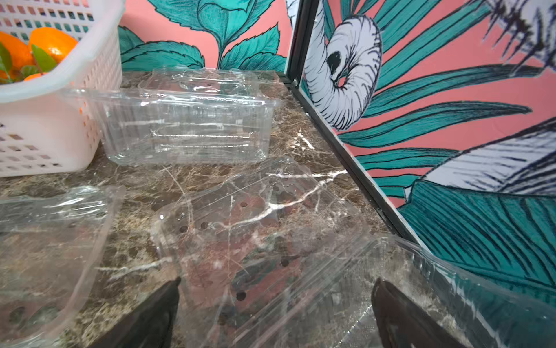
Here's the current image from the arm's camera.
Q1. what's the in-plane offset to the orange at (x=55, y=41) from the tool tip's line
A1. Left: 0.283 m, up: 0.123 m.

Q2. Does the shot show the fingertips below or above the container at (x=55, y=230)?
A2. Below.

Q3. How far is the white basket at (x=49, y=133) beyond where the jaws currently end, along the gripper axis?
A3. 0.095 m.

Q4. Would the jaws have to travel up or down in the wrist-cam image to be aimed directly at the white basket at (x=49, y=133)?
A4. Up.

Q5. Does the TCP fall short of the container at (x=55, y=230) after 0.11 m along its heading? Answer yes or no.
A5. No.

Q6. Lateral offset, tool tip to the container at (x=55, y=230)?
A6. Left: 0.197 m.

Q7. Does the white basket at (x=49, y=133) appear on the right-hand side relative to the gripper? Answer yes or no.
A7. No.

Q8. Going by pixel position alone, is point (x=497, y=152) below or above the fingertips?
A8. Above.

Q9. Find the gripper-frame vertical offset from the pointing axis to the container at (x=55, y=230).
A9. Down: 0.027 m.

